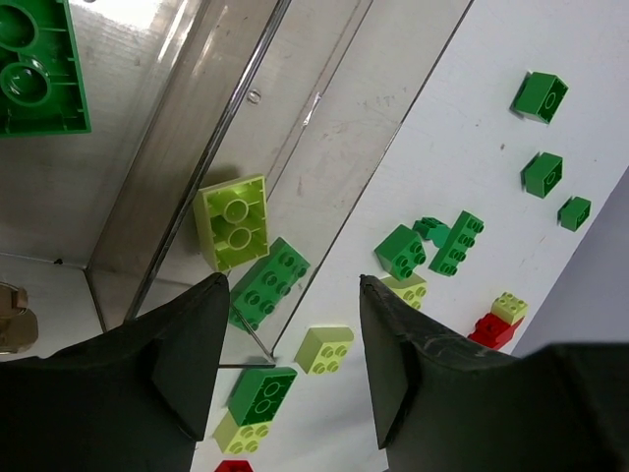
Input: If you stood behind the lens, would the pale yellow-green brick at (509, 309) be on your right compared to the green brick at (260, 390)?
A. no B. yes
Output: B
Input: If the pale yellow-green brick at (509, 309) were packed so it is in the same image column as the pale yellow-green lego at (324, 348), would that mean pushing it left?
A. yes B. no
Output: A
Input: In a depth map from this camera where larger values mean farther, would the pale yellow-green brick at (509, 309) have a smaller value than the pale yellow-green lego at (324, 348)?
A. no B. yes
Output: A
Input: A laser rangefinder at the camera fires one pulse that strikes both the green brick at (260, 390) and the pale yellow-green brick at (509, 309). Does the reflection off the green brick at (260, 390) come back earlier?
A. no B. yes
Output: B
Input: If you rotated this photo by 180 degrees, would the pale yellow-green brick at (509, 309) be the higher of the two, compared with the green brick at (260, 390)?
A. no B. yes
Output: A
